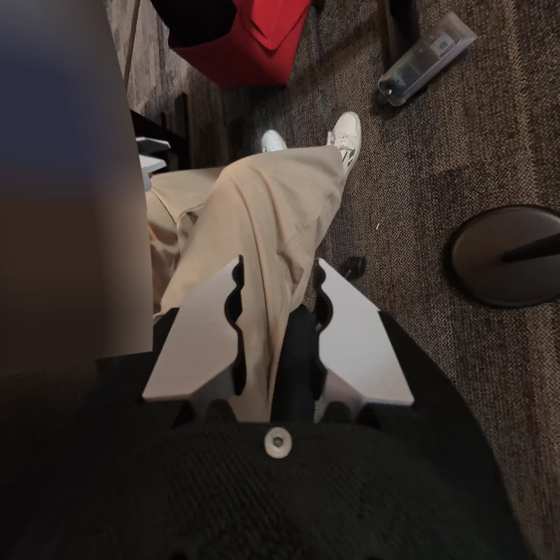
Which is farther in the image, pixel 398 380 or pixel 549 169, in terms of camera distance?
pixel 549 169

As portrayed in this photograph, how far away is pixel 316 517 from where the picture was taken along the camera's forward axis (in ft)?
0.132

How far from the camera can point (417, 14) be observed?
0.639 meters

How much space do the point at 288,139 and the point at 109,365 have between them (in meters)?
0.943

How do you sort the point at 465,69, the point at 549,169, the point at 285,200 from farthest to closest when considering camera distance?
the point at 465,69, the point at 549,169, the point at 285,200

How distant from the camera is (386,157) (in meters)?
0.716

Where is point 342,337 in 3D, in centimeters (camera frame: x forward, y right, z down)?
(8.0, 2.1, 2.0)

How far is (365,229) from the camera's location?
755 mm

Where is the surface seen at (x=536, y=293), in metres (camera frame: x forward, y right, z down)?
(0.518, 0.566, 0.030)

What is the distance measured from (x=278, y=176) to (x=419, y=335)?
24.25 inches

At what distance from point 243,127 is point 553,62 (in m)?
0.945

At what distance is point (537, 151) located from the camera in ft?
1.759

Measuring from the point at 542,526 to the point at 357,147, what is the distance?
3.494ft

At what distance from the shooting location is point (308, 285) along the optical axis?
0.881 metres

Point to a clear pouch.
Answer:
[424,60]

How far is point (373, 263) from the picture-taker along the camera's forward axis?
743mm

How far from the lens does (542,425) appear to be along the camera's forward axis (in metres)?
0.540

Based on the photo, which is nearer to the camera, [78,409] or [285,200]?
[78,409]
